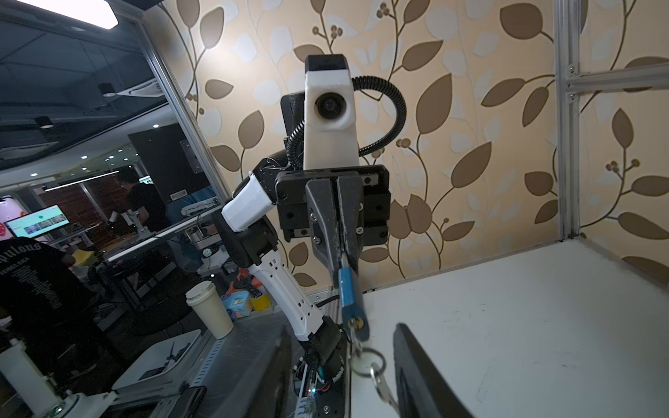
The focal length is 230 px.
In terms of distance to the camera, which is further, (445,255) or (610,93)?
(445,255)

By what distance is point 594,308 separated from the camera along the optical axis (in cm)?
51.9

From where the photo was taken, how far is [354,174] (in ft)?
0.657

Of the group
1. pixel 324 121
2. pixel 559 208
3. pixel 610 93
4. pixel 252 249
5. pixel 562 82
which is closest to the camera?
pixel 324 121

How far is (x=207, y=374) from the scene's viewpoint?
71.7cm

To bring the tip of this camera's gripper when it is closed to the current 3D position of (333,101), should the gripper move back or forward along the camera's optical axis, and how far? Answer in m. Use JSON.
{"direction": "forward", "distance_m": 0.070}

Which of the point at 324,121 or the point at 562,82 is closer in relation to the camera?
the point at 324,121

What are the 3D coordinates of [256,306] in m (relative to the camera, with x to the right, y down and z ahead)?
(-0.336, 0.374, 0.907)

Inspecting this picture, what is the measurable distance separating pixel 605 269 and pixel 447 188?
0.418m

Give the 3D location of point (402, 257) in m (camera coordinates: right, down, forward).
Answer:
(0.212, 0.183, 0.839)

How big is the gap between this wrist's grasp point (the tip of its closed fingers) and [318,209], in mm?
93

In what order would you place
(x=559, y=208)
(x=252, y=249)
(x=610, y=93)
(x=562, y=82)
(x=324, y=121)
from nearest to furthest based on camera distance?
(x=324, y=121)
(x=252, y=249)
(x=610, y=93)
(x=562, y=82)
(x=559, y=208)

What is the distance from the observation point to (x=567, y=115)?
63.8cm

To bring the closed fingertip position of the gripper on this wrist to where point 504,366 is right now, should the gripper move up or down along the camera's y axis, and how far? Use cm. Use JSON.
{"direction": "down", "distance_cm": 26.3}

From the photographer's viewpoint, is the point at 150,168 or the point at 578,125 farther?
the point at 150,168

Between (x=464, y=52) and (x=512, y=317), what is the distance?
2.113 feet

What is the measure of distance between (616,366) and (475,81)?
645 mm

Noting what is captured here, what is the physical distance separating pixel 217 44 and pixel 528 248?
1111 millimetres

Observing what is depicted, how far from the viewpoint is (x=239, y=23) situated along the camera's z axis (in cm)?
63.0

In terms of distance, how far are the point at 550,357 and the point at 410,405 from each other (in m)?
0.600

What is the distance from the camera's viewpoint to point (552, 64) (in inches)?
24.57

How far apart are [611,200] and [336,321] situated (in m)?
0.807

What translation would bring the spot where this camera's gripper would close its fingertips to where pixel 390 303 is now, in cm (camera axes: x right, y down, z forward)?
(14.8, 24.0, 63.2)

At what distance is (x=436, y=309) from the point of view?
2.150 ft

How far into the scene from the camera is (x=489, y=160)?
71.3 cm

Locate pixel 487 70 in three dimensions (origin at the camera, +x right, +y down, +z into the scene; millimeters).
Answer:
(391, -337, 636)

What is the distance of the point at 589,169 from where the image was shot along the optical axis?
64.4 centimetres
